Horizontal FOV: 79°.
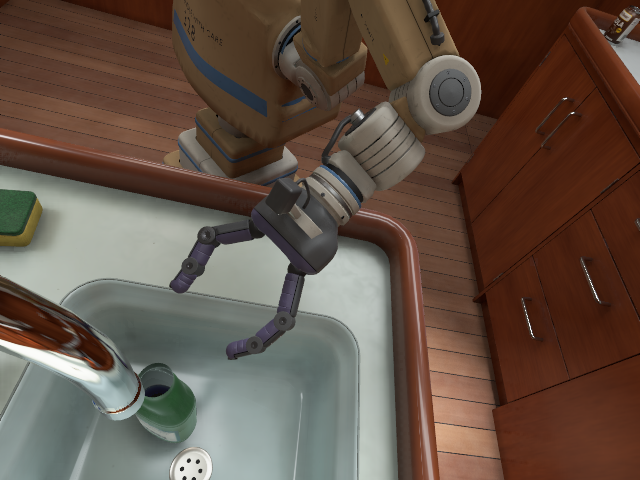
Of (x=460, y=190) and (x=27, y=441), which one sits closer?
(x=27, y=441)

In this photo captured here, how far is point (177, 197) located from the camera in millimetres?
564

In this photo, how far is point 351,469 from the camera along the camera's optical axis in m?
0.434

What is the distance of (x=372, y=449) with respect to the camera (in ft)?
1.457

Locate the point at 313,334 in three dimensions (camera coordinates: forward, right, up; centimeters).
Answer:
(53.6, -0.9, -13.0)

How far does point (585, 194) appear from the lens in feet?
4.069

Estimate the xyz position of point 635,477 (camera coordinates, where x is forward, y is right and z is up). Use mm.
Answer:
(926, 748, -563)

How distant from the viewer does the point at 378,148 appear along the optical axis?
0.365 m

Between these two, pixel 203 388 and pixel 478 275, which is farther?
pixel 478 275

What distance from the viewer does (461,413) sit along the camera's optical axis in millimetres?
1435

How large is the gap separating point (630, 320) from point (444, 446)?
716mm

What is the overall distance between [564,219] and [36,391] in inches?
57.02

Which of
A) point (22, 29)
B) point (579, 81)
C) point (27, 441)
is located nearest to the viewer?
point (27, 441)

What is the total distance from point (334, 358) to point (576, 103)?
1.359 meters

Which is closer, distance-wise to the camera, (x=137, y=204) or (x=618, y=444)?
(x=137, y=204)

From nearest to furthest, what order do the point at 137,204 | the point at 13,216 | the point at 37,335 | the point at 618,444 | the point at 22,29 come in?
the point at 37,335 → the point at 13,216 → the point at 137,204 → the point at 618,444 → the point at 22,29

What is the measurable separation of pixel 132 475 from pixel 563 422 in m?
1.181

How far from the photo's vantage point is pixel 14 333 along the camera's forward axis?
5.41 inches

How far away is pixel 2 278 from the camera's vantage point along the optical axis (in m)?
0.139

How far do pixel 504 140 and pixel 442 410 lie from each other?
117.8cm

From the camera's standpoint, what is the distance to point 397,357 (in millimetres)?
501

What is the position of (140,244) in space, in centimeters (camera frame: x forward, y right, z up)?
(51.9, -23.9, -0.6)

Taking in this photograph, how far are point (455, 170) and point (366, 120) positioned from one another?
6.716 feet
